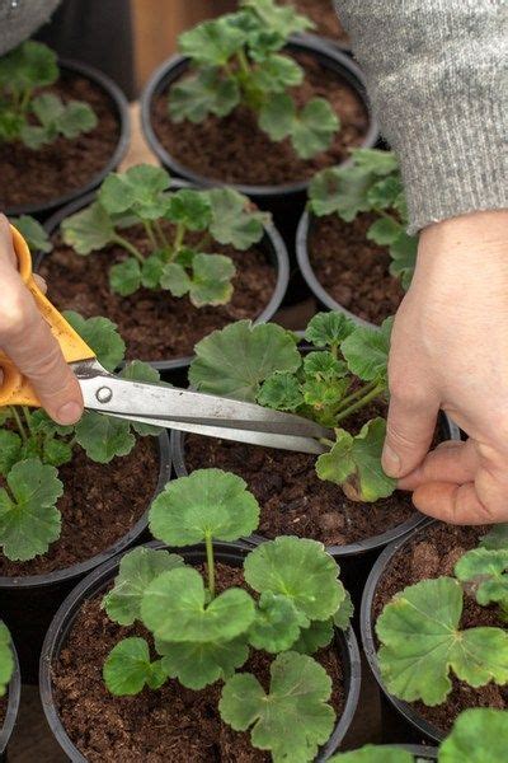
> Depth reading at the black plastic pot @ (x=189, y=557) (centimetres)? Number only.
69.3
> From this vantage point, how far off is the plant stem @ (x=210, y=563) (centimetres)? Number only.
63.8
> Can you tell how far the green leaf @ (x=192, y=611) is from the camera (centimetres)? Number only.
60.0
